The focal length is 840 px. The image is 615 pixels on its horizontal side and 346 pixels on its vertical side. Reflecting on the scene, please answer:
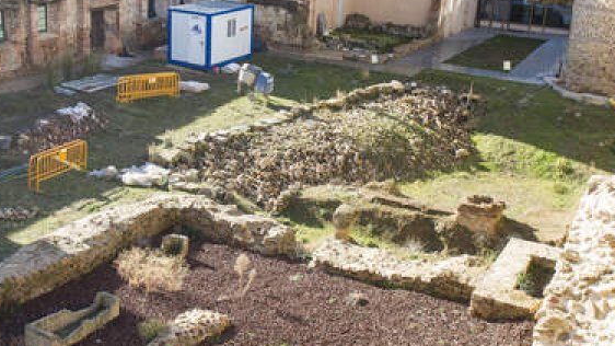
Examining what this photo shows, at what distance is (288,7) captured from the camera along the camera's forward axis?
30450 millimetres

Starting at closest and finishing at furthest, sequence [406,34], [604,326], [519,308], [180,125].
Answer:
1. [604,326]
2. [519,308]
3. [180,125]
4. [406,34]

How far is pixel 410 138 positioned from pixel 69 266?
12.0 metres

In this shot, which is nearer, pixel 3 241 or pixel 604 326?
pixel 604 326

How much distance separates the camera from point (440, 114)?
2548cm

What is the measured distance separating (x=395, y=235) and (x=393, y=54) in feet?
48.9

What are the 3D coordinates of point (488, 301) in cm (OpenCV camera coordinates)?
(277, 196, 1305)

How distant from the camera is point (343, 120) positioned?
2343 centimetres

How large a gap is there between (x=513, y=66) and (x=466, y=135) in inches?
303

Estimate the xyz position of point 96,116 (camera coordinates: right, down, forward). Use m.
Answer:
(-5.56, -1.49, 21.93)

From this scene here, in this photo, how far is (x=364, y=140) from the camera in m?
22.0

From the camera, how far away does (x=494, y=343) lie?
12391mm

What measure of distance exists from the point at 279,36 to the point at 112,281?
1879cm

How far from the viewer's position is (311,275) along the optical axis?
47.0 feet

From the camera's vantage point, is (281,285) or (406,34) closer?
(281,285)

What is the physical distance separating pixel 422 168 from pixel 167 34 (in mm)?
11383

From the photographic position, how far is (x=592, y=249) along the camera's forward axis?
1027 cm

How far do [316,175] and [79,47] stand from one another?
1091cm

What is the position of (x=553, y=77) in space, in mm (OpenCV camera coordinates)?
(8656, -3393, 29545)

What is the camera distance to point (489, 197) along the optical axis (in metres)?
18.2

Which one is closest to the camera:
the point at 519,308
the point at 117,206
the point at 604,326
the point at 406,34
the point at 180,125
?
the point at 604,326

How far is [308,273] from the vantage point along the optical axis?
14.4 metres

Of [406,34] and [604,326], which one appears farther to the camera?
[406,34]
